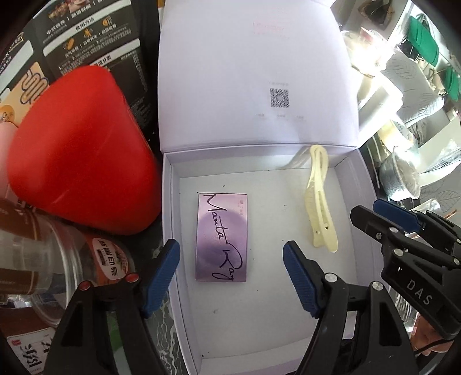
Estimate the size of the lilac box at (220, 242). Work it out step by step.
Physical span ≈ 8.8 cm
Edge pixels: (220, 281), (222, 193)
Apparent span = √((222 − 220)² + (281 − 193)²) = 88 px
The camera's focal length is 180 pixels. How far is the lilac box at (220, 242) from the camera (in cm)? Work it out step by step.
Depth = focal length × physical span ÷ apparent span = 180 × 8.8 ÷ 88 = 18.0 cm
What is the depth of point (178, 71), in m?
0.127
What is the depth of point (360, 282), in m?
0.166
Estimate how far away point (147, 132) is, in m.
0.206
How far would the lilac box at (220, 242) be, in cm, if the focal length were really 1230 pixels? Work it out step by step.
Depth = focal length × physical span ÷ apparent span = 1230 × 8.8 ÷ 88 = 123.0 cm
